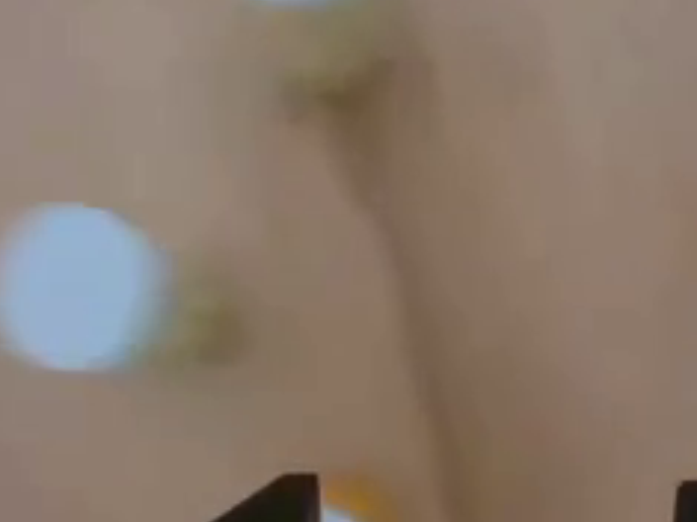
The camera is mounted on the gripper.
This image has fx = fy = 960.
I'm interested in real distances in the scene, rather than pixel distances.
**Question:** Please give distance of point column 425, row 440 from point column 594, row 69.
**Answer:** Approx. 95 mm.

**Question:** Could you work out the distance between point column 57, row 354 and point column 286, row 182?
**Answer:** Approx. 84 mm.

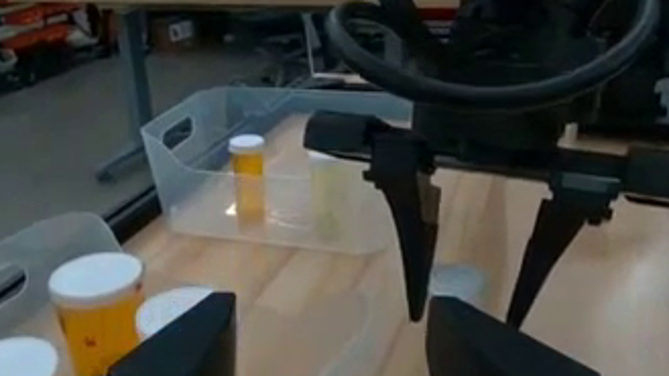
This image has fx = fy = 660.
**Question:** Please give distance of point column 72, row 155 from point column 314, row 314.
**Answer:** Approx. 3131 mm.

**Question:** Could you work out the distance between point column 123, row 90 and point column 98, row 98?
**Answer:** Approx. 230 mm.

